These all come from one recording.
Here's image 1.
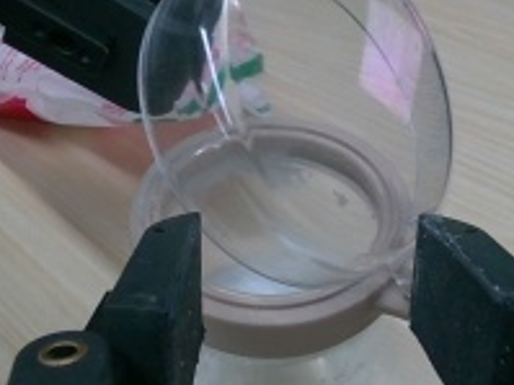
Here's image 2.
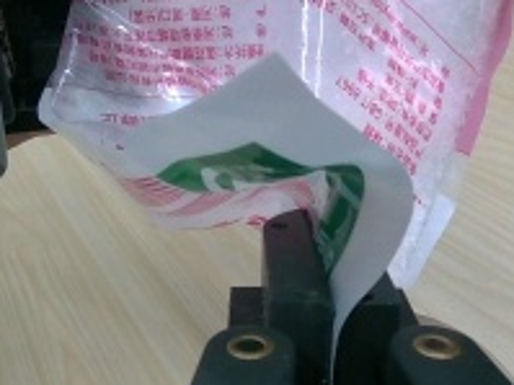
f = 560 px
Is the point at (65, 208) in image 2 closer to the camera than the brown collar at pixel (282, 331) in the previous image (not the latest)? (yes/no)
No
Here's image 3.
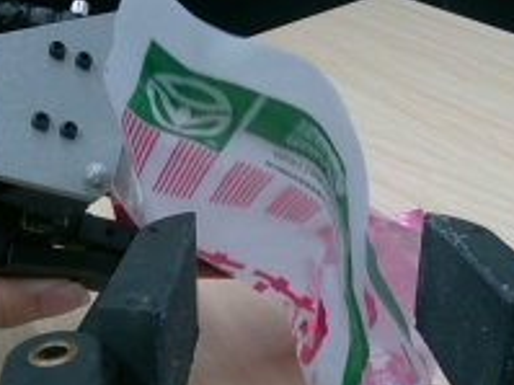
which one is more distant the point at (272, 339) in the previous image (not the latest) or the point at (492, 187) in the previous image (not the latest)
point at (492, 187) in the previous image (not the latest)
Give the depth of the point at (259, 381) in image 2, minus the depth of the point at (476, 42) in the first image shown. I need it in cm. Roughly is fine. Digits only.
-33
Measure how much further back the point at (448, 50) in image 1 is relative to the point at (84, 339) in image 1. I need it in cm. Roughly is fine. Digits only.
32
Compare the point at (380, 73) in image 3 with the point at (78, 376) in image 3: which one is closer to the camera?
point at (78, 376) in image 3
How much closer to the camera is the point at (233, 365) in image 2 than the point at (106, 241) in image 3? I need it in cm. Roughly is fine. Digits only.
13
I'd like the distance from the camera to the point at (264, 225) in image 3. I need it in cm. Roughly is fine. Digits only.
14
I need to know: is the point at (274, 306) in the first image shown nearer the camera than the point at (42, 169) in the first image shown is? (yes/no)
Yes
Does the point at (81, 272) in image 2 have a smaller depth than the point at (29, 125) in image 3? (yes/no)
No
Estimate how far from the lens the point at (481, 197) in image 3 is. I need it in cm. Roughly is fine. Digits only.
38
